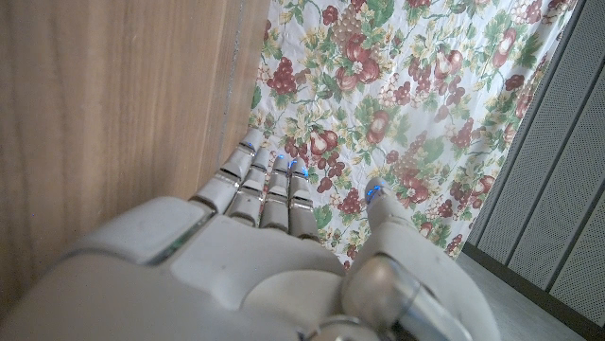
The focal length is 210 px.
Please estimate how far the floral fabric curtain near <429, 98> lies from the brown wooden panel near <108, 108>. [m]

~0.741 meters.

